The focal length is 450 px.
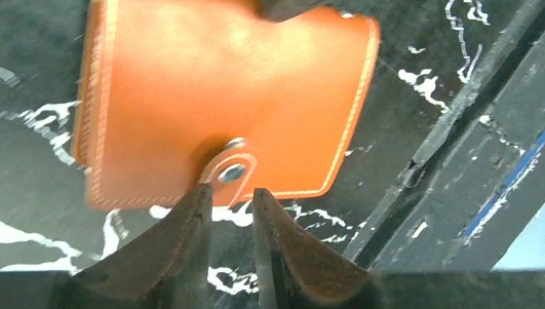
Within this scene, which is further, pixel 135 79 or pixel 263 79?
pixel 263 79

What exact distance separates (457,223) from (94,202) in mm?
234

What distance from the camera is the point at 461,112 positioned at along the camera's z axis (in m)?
0.250

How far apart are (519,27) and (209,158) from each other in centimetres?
17.9

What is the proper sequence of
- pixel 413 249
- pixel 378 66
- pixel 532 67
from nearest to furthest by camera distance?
pixel 378 66
pixel 532 67
pixel 413 249

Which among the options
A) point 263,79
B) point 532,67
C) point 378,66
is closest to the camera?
point 263,79

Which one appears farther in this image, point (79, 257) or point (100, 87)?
point (79, 257)

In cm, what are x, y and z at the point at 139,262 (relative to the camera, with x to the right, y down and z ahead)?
(-2.5, 2.0, 8.1)

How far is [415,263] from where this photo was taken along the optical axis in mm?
299

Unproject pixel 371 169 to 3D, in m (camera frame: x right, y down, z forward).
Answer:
(0.050, 0.008, 0.231)

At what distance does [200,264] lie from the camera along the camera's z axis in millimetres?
127

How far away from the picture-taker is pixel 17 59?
13.0 centimetres

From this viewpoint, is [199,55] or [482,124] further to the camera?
[482,124]

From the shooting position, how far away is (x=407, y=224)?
0.277 meters

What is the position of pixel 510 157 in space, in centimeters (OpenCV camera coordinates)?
(14.9, 0.2, 29.1)

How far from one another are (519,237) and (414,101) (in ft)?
0.611

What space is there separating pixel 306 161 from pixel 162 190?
61mm

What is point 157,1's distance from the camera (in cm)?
13.0

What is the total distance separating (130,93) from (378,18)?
109 millimetres

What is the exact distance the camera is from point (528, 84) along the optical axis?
0.870 feet

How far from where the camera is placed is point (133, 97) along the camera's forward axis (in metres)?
0.139

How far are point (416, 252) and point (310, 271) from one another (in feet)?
0.770

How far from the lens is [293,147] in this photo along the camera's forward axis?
0.591 ft
